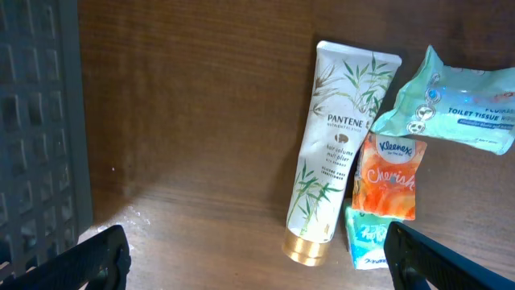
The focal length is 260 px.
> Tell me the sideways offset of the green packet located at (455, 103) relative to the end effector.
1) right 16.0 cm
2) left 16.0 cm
1
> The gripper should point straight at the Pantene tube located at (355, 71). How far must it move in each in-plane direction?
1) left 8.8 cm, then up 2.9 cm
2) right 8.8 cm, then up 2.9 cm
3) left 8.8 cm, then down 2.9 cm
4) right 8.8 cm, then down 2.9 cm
2
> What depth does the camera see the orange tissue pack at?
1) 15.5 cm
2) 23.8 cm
2
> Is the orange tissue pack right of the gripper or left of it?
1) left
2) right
2
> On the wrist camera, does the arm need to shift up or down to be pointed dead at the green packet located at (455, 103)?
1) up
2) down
1
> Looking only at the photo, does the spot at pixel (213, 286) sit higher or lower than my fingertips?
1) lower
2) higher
1
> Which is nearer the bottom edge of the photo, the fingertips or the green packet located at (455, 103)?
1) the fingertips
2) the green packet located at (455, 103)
1
